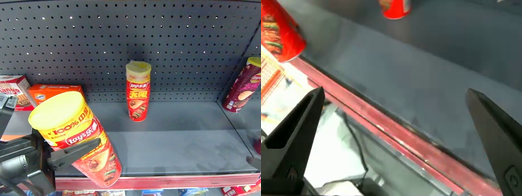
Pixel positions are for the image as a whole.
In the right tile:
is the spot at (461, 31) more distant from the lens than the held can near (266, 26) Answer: Yes.
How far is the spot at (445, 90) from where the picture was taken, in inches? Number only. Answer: 13.0
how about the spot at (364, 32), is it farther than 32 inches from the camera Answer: No.
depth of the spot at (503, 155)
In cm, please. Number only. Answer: 8.6
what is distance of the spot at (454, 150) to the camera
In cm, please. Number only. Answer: 28.6
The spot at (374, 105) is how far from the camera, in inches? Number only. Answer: 13.7
